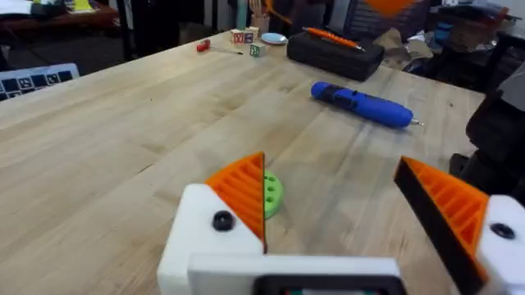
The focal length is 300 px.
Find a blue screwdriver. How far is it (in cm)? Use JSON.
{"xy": [376, 109], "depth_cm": 57.7}
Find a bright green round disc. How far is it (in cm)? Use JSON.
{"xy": [274, 192], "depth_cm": 37.5}
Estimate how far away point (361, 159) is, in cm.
49.2
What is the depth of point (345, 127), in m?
0.571
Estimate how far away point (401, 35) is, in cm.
149.9
